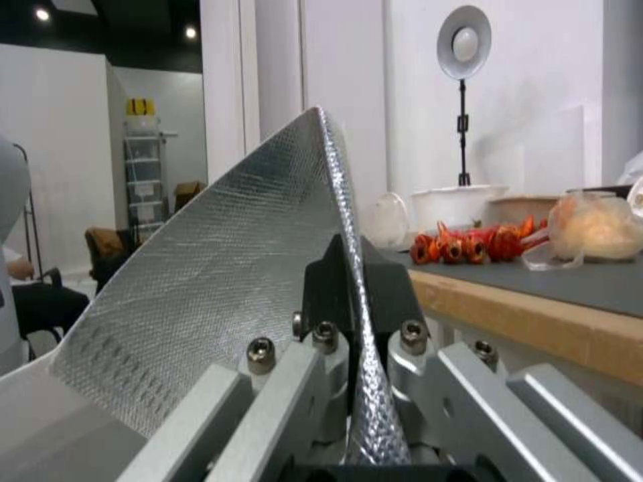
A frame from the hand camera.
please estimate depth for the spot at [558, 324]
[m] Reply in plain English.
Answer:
Approximately 0.22 m.
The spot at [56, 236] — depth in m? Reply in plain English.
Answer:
Looks like 2.93 m.
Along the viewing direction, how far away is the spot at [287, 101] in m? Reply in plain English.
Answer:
About 1.42 m from the camera.
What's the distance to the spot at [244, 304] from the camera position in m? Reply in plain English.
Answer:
Roughly 0.17 m.
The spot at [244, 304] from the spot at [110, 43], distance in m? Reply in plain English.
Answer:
Just about 6.10 m.
